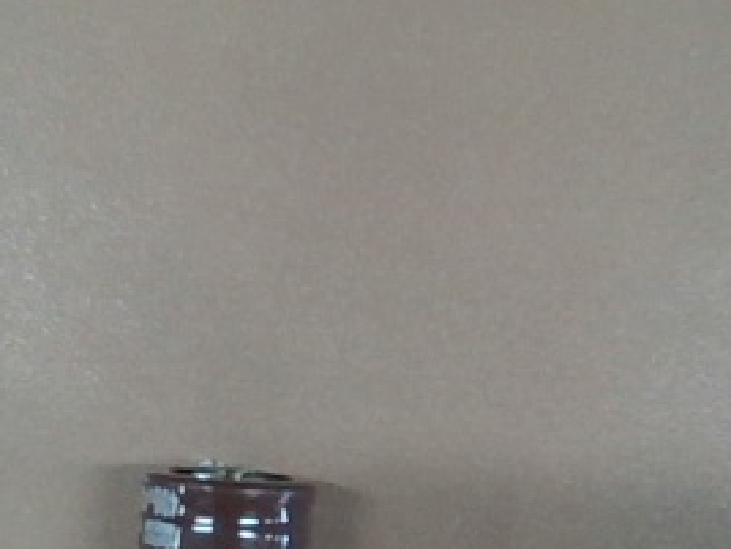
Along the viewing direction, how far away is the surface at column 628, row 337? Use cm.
20.2 cm

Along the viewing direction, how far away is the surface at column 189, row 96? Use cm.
20.2 cm

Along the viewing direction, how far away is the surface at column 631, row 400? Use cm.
20.1 cm

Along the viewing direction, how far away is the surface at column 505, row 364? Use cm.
20.0 cm

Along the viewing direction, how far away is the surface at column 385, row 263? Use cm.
20.1 cm

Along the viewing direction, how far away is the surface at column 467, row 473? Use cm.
19.8 cm

